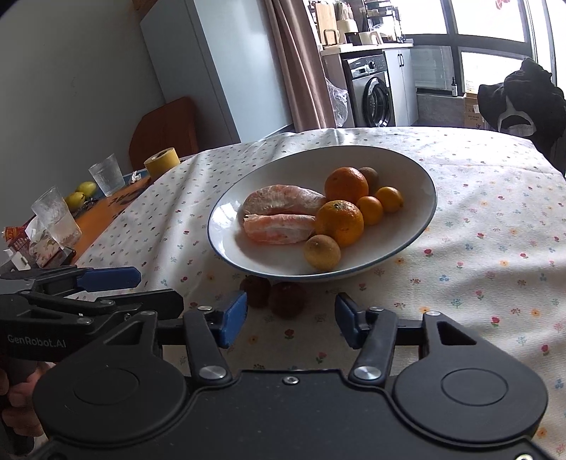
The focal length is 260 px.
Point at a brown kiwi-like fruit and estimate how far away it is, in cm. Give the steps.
Pixel: (287, 297)
Edges: (269, 296), (305, 304)
Apparent span = √((305 - 269)² + (304 - 296)²) = 37 px
Actual span ≈ 2.6 cm
Distance from the camera = focal length × actual span / apparent span = 260 × 2.6 / 37 = 18.3 cm
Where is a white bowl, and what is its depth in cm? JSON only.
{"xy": [307, 170], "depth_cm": 30.5}
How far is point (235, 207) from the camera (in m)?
0.271
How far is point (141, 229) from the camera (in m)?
0.352
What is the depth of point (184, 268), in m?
0.257
